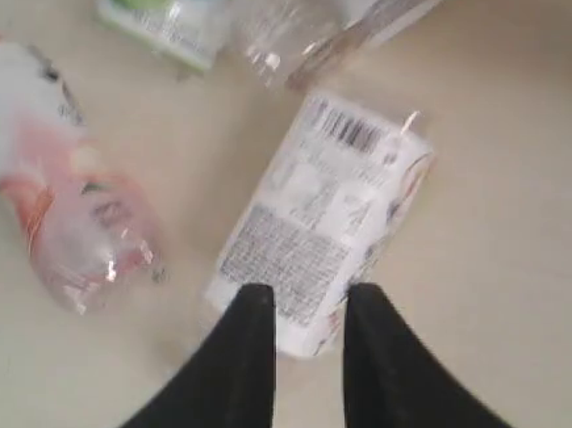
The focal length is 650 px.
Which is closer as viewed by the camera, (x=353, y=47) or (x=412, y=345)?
(x=412, y=345)

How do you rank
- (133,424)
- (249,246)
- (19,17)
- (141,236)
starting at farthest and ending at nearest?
(19,17) > (141,236) > (249,246) > (133,424)

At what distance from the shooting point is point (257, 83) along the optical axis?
370 mm

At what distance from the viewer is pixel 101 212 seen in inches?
12.78

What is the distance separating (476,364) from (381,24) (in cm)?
16.8

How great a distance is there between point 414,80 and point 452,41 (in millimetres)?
29

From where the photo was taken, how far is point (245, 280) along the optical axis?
0.284 m

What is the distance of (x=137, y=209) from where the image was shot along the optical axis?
1.107 ft

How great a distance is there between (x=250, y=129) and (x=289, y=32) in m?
0.082

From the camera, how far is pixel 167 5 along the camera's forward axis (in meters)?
0.321

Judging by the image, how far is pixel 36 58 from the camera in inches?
14.68

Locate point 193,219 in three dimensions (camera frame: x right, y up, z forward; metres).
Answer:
(-0.052, -0.003, 0.374)

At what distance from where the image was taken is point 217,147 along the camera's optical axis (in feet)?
1.225

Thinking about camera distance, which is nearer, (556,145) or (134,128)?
(556,145)

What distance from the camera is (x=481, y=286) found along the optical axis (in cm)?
31.7

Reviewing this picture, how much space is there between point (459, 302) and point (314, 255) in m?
0.090

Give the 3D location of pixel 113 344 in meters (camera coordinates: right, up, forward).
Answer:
(-0.098, -0.074, 0.383)

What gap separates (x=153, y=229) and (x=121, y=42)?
135 millimetres

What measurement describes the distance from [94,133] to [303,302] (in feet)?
0.655

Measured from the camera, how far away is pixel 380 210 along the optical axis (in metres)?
0.271

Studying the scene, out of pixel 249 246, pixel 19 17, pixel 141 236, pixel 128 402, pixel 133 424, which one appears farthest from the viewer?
pixel 19 17

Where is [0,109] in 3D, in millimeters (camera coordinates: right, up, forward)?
(-151, 56, 348)

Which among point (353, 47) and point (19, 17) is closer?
point (353, 47)
